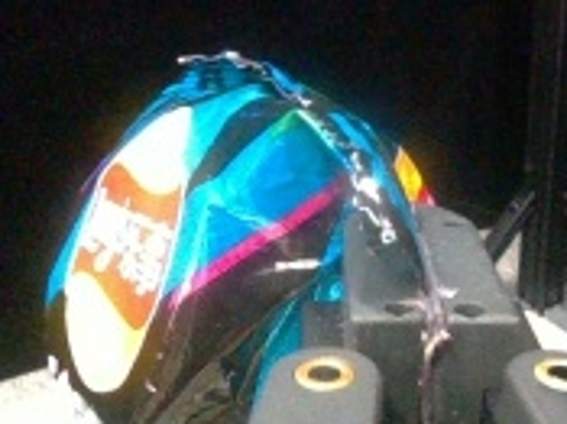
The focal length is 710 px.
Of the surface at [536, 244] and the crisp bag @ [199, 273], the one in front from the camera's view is the crisp bag @ [199, 273].
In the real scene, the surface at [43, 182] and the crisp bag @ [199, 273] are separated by 105.7 cm, point to point.
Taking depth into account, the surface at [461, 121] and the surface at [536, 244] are 32.8 cm apart.
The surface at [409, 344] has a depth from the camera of 8.0 cm.
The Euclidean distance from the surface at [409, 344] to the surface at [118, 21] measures 105.8 cm.
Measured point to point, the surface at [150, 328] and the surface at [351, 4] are 112.9 cm apart.
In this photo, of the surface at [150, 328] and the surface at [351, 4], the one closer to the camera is the surface at [150, 328].
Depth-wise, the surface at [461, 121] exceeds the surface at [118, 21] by 31.9 cm.
